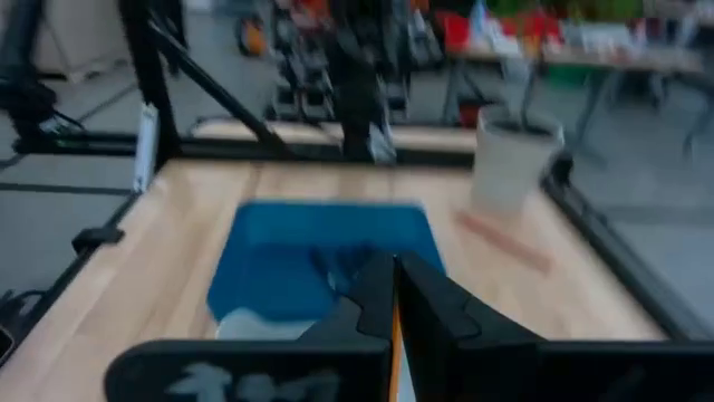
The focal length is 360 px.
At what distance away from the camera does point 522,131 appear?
1.916 ft

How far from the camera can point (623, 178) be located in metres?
2.570

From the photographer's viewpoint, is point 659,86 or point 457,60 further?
point 659,86

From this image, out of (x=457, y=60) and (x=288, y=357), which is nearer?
(x=288, y=357)

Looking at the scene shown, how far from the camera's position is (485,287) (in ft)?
1.557

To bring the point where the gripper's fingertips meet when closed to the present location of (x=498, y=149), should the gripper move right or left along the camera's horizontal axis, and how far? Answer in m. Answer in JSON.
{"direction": "right", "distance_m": 0.206}

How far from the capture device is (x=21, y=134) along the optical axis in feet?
2.118

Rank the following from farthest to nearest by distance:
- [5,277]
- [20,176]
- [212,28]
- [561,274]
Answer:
[212,28] → [20,176] → [5,277] → [561,274]

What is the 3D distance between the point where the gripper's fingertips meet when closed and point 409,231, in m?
0.417

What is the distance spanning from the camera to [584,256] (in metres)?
0.537

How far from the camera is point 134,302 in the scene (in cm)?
41.5

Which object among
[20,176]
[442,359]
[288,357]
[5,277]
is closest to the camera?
[288,357]

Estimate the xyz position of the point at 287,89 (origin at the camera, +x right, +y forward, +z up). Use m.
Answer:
(-0.466, 2.347, 0.733)

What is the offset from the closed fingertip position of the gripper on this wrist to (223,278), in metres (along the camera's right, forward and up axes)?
(-0.158, 0.284, -0.065)

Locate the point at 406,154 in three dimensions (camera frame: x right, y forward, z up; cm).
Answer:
(9.8, 74.0, 9.8)

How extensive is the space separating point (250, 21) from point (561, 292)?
172.03 inches

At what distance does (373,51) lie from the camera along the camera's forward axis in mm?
376

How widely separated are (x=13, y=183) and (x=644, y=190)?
3919mm

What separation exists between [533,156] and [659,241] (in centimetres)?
204.9

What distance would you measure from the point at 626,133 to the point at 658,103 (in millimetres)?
1023

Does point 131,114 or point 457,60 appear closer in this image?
point 457,60

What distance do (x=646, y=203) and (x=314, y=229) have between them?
2622mm

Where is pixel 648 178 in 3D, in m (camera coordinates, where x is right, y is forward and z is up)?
(2.110, 2.595, 0.177)

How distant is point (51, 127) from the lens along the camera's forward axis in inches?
26.12

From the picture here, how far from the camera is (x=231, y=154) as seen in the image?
0.689 meters

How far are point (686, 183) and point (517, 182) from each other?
2882 millimetres

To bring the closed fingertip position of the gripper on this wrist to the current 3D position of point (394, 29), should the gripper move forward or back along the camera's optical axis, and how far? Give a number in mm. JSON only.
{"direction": "forward", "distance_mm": 269}
